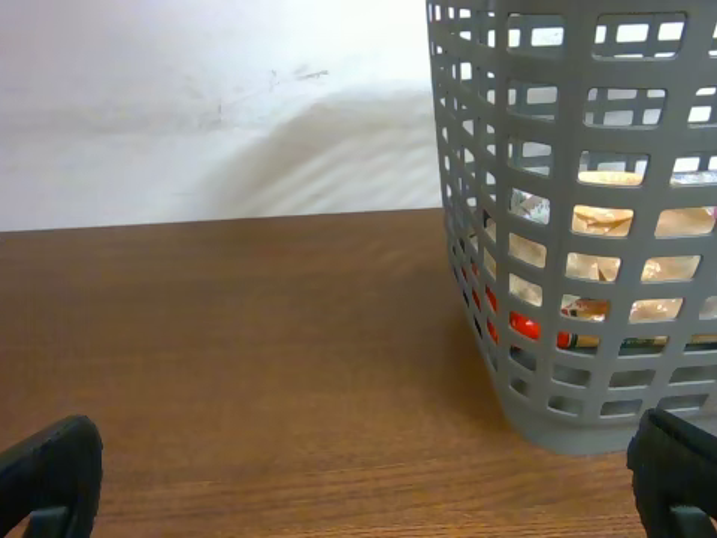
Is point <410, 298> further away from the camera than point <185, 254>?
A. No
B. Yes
A. No
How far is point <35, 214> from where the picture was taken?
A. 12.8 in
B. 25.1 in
B. 25.1 in
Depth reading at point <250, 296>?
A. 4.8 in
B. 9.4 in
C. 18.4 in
C. 18.4 in
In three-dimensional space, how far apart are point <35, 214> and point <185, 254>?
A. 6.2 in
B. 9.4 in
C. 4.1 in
B. 9.4 in
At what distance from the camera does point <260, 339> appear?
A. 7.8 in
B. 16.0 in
B. 16.0 in
